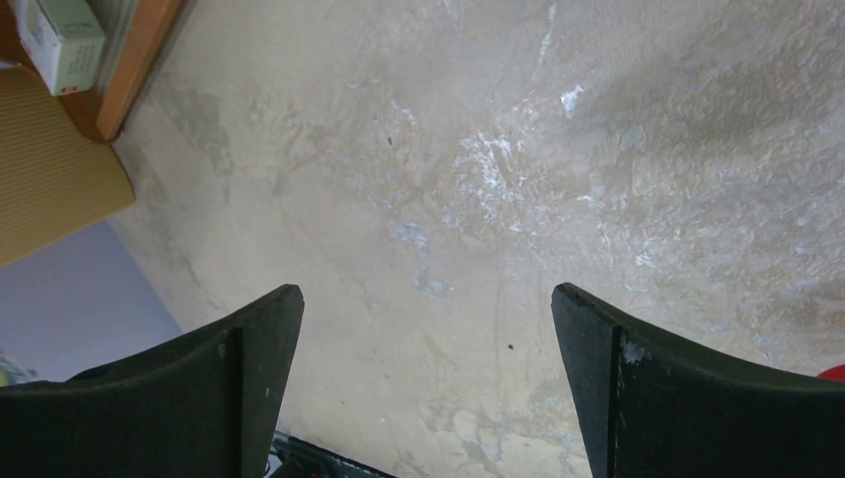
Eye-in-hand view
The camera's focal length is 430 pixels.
10 centimeters forward along the gripper axis — would that still leave it short of the white box at pixel (63, 37)?
Yes.
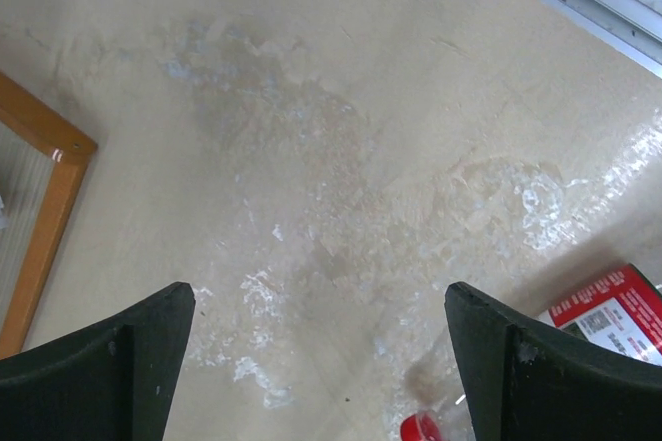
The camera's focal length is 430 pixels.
8 centimeters forward along the gripper axis — would that still leave it short of the red label at pixel (622, 285)?
No.
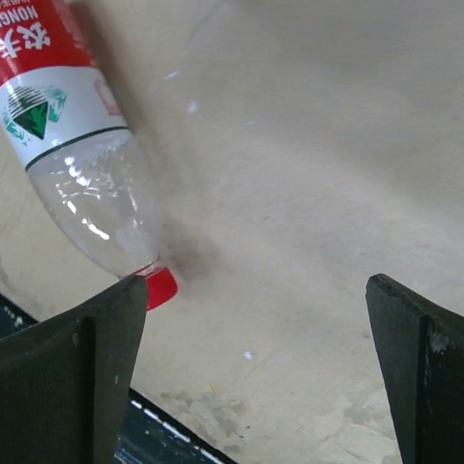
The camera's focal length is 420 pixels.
6.6 centimeters forward along the gripper axis — would that still leave it short of the red label at pixel (17, 36)?
Yes.
